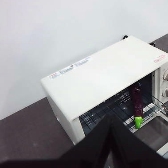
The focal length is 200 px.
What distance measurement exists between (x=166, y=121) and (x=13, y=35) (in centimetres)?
57.6

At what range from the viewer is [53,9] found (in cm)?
71.2

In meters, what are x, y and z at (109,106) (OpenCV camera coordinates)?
(0.088, 0.078, 0.697)

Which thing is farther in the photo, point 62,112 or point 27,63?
point 27,63

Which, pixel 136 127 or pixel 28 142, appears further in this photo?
pixel 28 142

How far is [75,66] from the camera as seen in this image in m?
0.640

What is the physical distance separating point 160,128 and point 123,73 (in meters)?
0.233

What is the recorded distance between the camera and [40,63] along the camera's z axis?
797 millimetres

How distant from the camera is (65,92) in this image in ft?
1.822

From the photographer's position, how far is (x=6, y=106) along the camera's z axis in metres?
0.831

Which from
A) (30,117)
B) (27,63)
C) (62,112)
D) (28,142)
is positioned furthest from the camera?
(30,117)

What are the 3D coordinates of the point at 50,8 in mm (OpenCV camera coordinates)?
(-113, -259, 705)

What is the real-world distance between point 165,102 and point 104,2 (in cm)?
45.7

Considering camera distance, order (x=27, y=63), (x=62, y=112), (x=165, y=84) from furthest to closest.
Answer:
1. (x=27, y=63)
2. (x=165, y=84)
3. (x=62, y=112)

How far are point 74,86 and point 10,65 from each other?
0.980 feet

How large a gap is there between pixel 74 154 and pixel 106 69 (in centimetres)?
51.9

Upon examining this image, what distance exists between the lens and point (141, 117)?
0.563m

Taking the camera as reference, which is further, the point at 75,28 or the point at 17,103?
the point at 17,103

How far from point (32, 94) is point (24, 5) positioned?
0.352 metres

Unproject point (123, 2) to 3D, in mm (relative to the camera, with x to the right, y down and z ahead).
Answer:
(168, -346, 834)

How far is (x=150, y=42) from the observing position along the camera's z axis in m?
1.045

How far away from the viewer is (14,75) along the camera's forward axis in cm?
77.4

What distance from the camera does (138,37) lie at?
0.980 m
